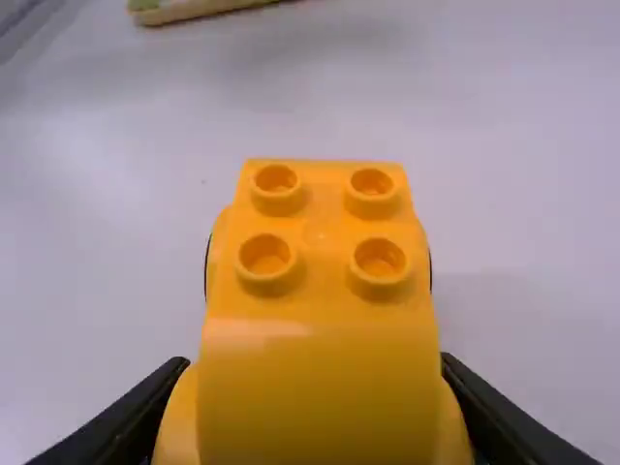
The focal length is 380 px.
Depth-wise, which is further back, the spot at (566, 131) or the spot at (596, 251)? -> spot at (566, 131)
What's the camera's distance to the spot at (387, 239)? (Unit: centimetres) Number only. -> 6
Distance of the spot at (338, 23) from the lens? (Unit: centimetres) Number only. -> 32
I need the actual distance from the spot at (338, 23) to the spot at (478, 114), not the on-screen one. (Unit: centimetres) Number only. -> 17
So how far away from us is the spot at (478, 114) in this picture? (Unit: centimetres) Number only. -> 21
From the viewpoint of this shot, is the spot at (37, 205) under 10 cm away? (Y/N) -> N
What distance separates the spot at (364, 170) from the camera? (Unit: centimetres) Number only. -> 7
The spot at (387, 239) is how far from the spot at (596, 251)? (Unit: centimetres) Number only. -> 13
